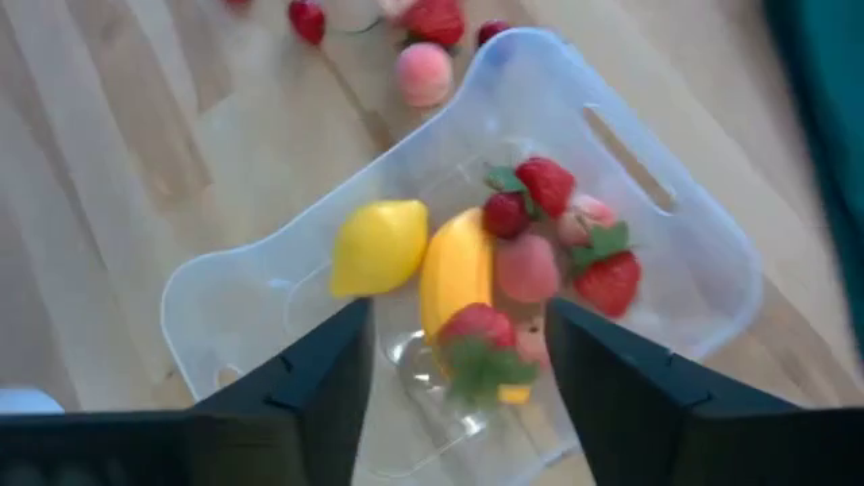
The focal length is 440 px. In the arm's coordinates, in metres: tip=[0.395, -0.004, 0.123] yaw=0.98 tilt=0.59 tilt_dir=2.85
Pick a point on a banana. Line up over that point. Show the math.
Banana: at (458, 272)
Spot straight below the gripper: (497, 327)
Gap right in the image ~ -0.015 m
Gap up in the image ~ 0.025 m
Image right, in the arm's axes = (cos(yaw), sin(yaw)) = (cos(0.98), sin(0.98)) = (0.557, 0.830)
Image up, in the arm's axes = (-sin(yaw), cos(yaw)) = (-0.830, 0.557)
Move = gap right * image right + gap up * image up = -0.015 * (0.557, 0.830) + 0.025 * (-0.830, 0.557) = (-0.029, 0.001) m
Goal = tip + move = (0.395, -0.004) + (-0.029, 0.001) = (0.366, -0.003) m
Length of the move = sqrt((-0.029)**2 + 0.001**2) = 0.029 m
Lined up to begin with (within 0.02 m)? 0.029 >= 0.02, so no
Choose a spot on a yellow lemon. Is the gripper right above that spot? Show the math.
Yellow lemon: at (380, 246)
Spot straight below the gripper: (497, 327)
Gap right in the image ~ -0.053 m
Gap up in the image ~ 0.037 m
Image right, in the arm's axes = (cos(yaw), sin(yaw)) = (cos(0.98), sin(0.98)) = (0.557, 0.830)
Image up, in the arm's axes = (-sin(yaw), cos(yaw)) = (-0.830, 0.557)
Move = gap right * image right + gap up * image up = -0.053 * (0.557, 0.830) + 0.037 * (-0.830, 0.557) = (-0.060, -0.023) m
Goal = tip + move = (0.395, -0.004) + (-0.060, -0.023) = (0.335, -0.027) m
Length of the move = sqrt((-0.060)**2 + (-0.023)**2) = 0.064 m
Lined up (within 0.02 m)? 0.064 >= 0.02, so no
